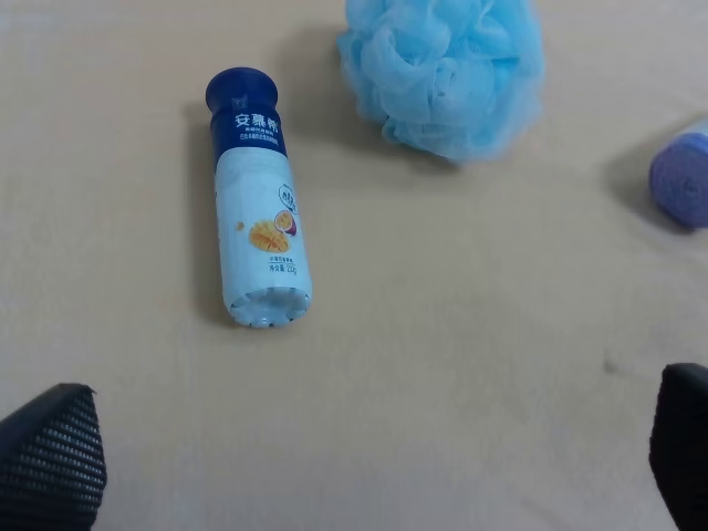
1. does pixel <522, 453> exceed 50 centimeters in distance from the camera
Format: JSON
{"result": false}
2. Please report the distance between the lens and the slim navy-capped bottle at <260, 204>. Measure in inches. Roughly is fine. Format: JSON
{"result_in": 15}
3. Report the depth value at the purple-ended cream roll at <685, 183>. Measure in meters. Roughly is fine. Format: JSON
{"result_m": 0.43}
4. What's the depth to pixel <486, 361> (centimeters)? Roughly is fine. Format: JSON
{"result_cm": 39}
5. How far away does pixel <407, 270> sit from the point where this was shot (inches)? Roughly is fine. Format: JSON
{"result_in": 17}
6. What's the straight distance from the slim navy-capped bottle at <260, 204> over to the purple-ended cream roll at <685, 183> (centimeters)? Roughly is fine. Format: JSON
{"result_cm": 27}
